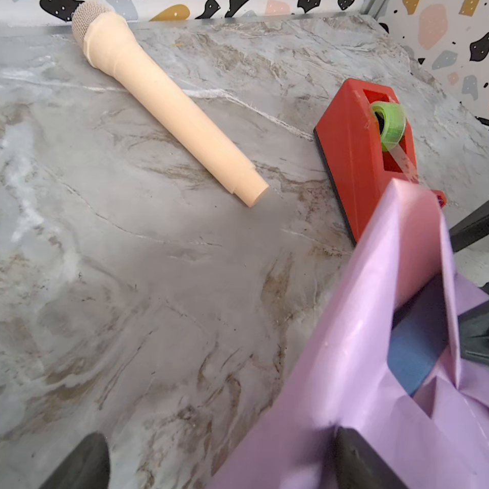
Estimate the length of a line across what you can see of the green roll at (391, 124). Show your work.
Actual size: about 3.7 cm
Edges: (385, 102), (397, 143)
Apparent size = sqrt((397 - 385)^2 + (143 - 102)^2) = 43 px
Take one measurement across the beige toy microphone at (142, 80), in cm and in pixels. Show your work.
Actual size: about 23.1 cm
Edges: (77, 7), (253, 205)
Apparent size = sqrt((253 - 77)^2 + (205 - 7)^2) = 265 px
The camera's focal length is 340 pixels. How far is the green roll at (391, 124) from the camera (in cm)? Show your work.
Distance from the camera = focal length * actual size / apparent size = 340 * 3.7 / 43 = 29.3 cm
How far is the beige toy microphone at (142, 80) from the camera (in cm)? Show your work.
Distance from the camera = focal length * actual size / apparent size = 340 * 23.1 / 265 = 29.6 cm
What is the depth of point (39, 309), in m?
0.218
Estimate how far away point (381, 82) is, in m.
0.508
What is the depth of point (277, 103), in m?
0.403
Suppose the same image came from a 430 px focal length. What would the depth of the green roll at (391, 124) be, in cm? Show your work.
Distance from the camera = focal length * actual size / apparent size = 430 * 3.7 / 43 = 37.0 cm
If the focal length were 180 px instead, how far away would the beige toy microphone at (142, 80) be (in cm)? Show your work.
Distance from the camera = focal length * actual size / apparent size = 180 * 23.1 / 265 = 15.7 cm
